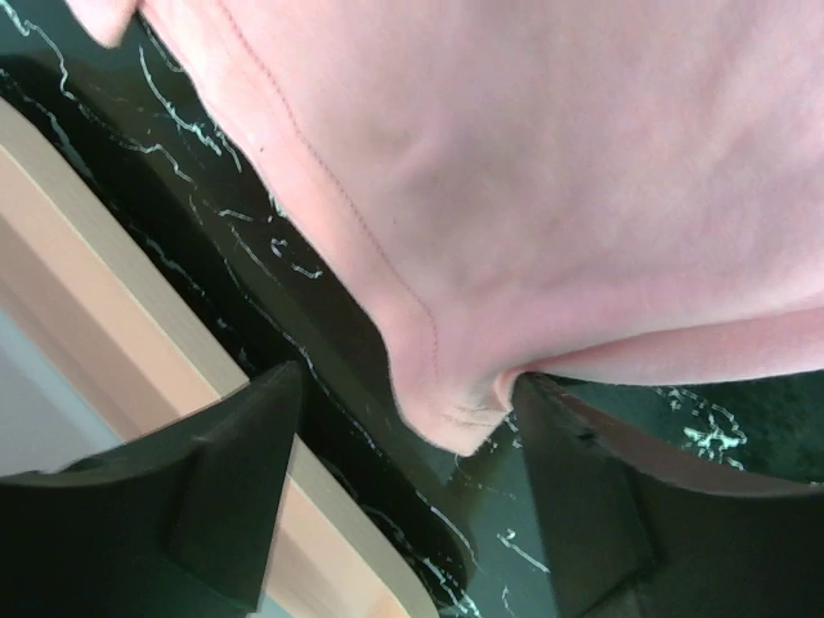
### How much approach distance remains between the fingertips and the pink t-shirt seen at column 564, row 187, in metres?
0.010 metres

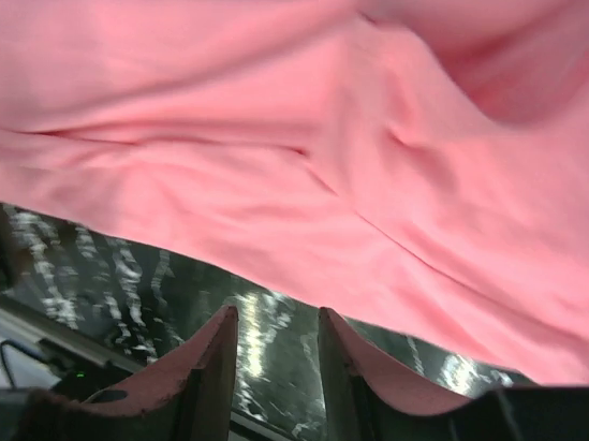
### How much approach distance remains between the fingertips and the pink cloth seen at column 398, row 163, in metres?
0.085 metres

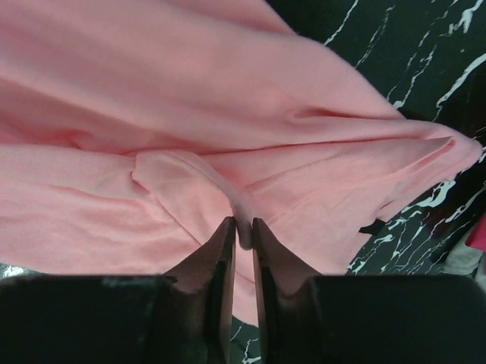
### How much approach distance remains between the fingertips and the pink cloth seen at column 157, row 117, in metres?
0.029 metres

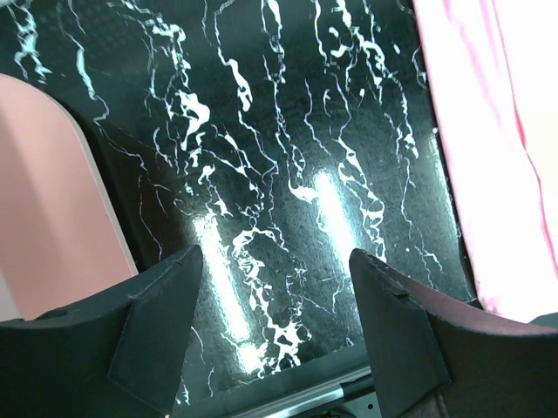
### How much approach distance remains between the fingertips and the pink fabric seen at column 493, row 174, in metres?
0.188 metres

